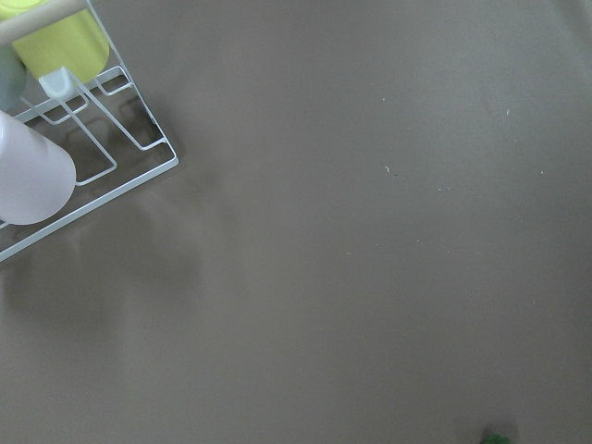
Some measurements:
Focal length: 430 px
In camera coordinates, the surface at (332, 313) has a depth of 422 millimetres.
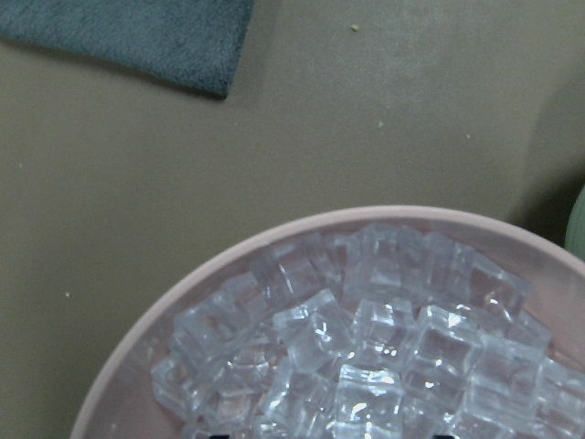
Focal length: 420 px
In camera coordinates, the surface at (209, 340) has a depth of 157 millimetres.
